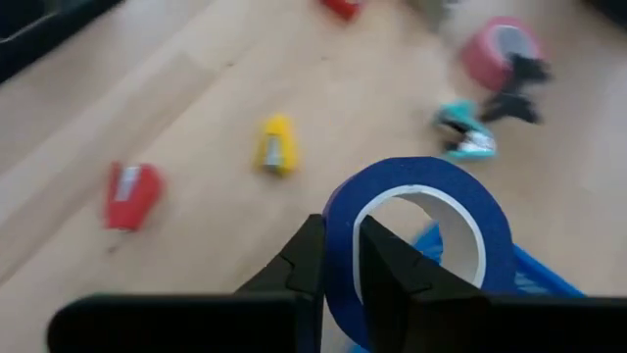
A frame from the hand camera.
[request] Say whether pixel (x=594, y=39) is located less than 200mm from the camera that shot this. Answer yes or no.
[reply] no
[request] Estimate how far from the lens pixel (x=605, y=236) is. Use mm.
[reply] approx. 257mm
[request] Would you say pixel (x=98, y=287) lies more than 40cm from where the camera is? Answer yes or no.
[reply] no
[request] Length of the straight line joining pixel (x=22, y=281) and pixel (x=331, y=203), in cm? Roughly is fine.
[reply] approx. 18cm
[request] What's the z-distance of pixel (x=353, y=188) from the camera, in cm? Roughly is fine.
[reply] approx. 10cm
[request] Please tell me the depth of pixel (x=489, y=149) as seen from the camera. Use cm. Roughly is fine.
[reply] approx. 24cm
